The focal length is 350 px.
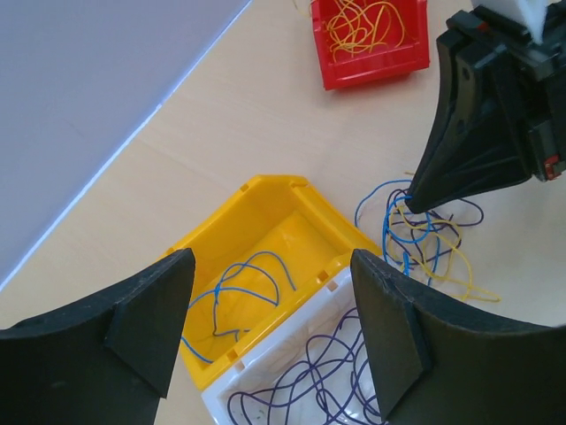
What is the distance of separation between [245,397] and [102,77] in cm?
43.3

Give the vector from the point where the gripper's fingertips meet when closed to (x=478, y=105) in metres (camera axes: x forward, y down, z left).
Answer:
(0.044, -0.079, -0.115)

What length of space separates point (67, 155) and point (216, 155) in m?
0.205

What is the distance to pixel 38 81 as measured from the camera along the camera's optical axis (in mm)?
403

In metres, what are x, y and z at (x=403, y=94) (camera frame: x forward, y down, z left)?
(0.409, -0.146, -0.140)

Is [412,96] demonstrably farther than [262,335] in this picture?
Yes

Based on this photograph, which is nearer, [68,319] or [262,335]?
[68,319]

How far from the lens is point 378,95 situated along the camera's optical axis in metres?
0.419

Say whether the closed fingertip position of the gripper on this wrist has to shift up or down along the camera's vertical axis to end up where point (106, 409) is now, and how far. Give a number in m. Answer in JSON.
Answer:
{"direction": "down", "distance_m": 0.028}

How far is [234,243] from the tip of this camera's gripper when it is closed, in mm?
206

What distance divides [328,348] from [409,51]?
32.3 cm

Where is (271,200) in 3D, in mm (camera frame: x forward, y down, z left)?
(343, -17, 14)

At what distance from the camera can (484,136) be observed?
0.212 meters

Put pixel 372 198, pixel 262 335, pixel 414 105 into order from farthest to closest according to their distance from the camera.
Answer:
pixel 414 105, pixel 372 198, pixel 262 335

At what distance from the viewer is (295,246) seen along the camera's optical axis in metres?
0.360

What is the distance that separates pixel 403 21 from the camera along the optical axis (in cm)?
44.1

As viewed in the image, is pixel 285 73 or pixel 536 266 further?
pixel 285 73

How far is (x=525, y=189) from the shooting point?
322 mm

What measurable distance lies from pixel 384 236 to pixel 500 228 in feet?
0.339

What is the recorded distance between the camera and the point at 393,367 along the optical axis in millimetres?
96

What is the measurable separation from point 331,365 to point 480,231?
0.182m

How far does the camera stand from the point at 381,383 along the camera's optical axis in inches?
4.23

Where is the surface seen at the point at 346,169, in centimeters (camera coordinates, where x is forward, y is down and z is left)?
(38.6, -5.3, -6.8)

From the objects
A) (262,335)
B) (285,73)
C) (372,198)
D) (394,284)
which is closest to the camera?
(394,284)

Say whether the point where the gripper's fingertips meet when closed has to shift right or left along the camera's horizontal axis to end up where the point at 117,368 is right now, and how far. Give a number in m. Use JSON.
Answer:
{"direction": "left", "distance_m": 0.035}

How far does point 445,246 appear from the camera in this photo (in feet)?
1.049

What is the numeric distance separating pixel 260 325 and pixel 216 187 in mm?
219
